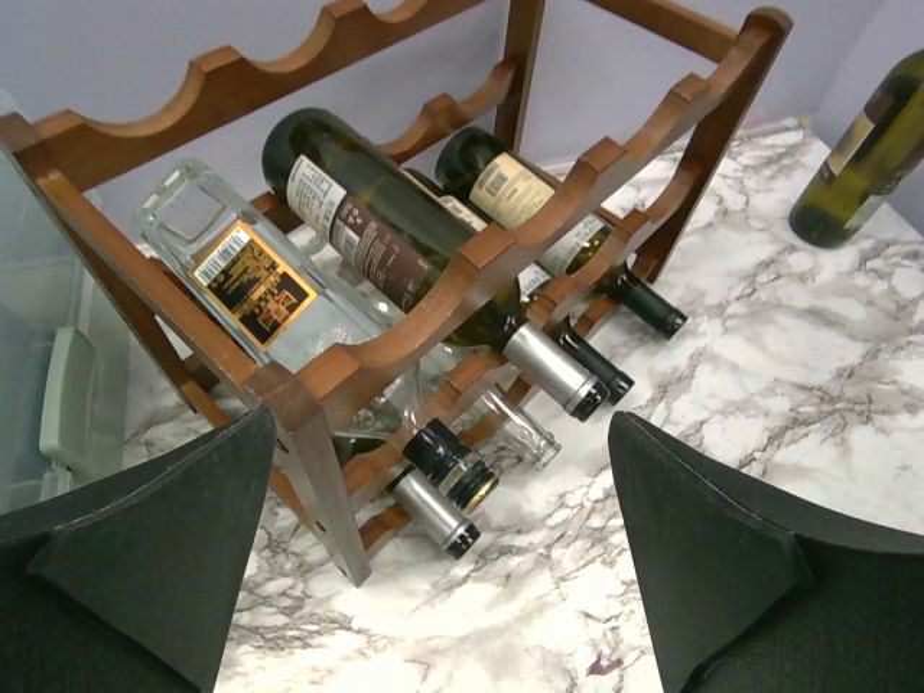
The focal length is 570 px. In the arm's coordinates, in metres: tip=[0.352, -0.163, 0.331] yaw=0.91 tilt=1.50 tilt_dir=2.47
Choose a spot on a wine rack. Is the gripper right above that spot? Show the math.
Wine rack: at (68, 152)
Going straight down, the gripper lands at: (425, 637)
Offset right in the picture ~ -0.192 m
Offset up in the picture ~ 0.179 m
Picture right, in the arm's axes = (cos(yaw), sin(yaw)) = (cos(0.91), sin(0.91)) = (0.614, 0.790)
Picture up, in the arm's axes = (-sin(yaw), cos(yaw)) = (-0.790, 0.614)
Move = offset right * picture right + offset up * picture up = -0.192 * (0.614, 0.790) + 0.179 * (-0.790, 0.614) = (-0.259, -0.042) m
New position = tip + move = (0.352, -0.163) + (-0.259, -0.042) = (0.093, -0.205) m
Distance to move = sqrt((-0.259)**2 + (-0.042)**2) = 0.262 m
Lined up (within 0.02 m)? 0.262 >= 0.02, so no
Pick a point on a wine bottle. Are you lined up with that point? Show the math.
Wine bottle: at (348, 191)
Going straight down, the gripper lands at: (425, 637)
Offset right in the picture ~ -0.062 m
Offset up in the picture ~ 0.232 m
Picture right, in the arm's axes = (cos(yaw), sin(yaw)) = (cos(0.91), sin(0.91)) = (0.614, 0.790)
Picture up, in the arm's axes = (-sin(yaw), cos(yaw)) = (-0.790, 0.614)
Move = offset right * picture right + offset up * picture up = -0.062 * (0.614, 0.790) + 0.232 * (-0.790, 0.614) = (-0.221, 0.093) m
New position = tip + move = (0.352, -0.163) + (-0.221, 0.093) = (0.131, -0.070) m
Distance to move = sqrt((-0.221)**2 + 0.093**2) = 0.240 m
Lined up (within 0.02 m)? 0.240 >= 0.02, so no
